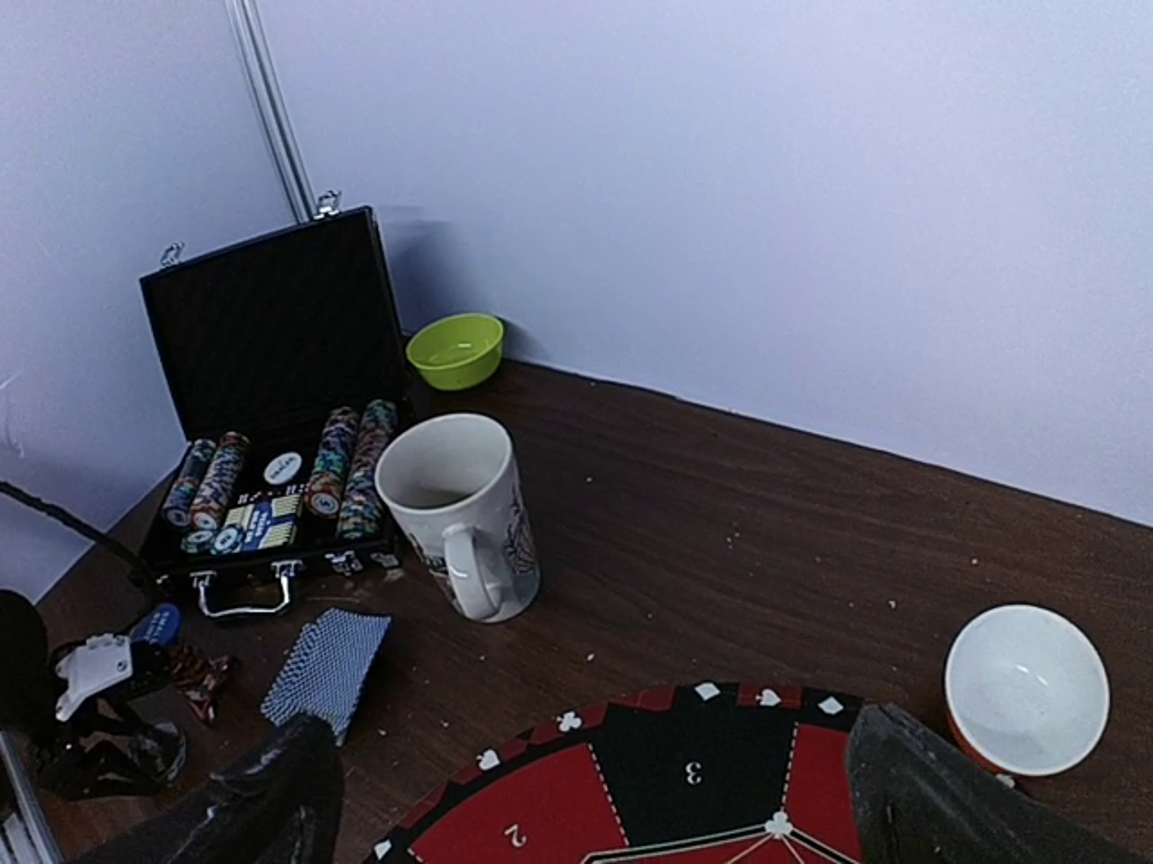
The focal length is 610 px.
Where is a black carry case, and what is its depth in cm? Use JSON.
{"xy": [274, 328], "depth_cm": 60.6}
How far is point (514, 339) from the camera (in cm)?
71.6
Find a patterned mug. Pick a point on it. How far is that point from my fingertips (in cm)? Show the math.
Where the fingertips would meet: pixel (594, 755), depth ~ 9.2 cm
Patterned mug: pixel (445, 476), depth ~ 43.2 cm
Ahead = object depth - fingertip depth = 43.2 - 9.2 = 34.0 cm
Right of the fingertips ~ -10.2 cm
Down from the fingertips ~ -1.9 cm
Straight-line distance = sqrt(ahead**2 + right**2 + down**2) = sqrt(34.0**2 + (-10.2)**2 + (-1.9)**2) = 35.5 cm
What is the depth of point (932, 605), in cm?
39.1
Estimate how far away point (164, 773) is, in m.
0.350
